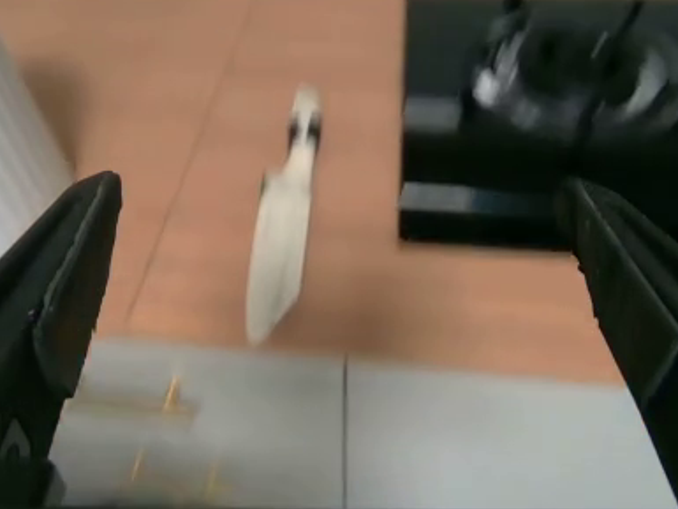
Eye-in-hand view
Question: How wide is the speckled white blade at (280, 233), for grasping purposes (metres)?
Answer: I'd put it at 0.041 metres.

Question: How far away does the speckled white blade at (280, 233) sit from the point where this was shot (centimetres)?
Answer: Around 44.5 centimetres.

